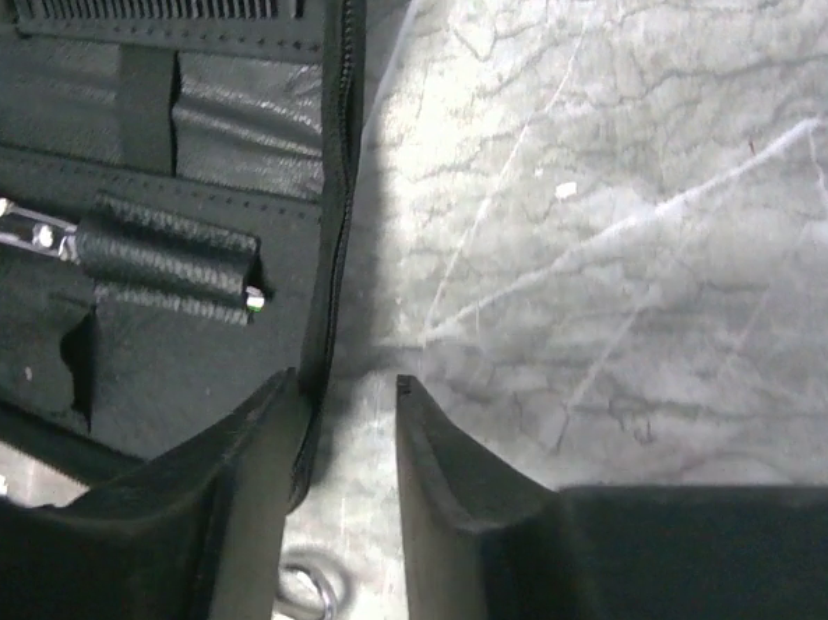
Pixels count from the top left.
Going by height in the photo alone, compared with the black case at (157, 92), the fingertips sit lower.
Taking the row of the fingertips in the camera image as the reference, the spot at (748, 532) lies below it.
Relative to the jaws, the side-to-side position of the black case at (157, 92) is 2in left.
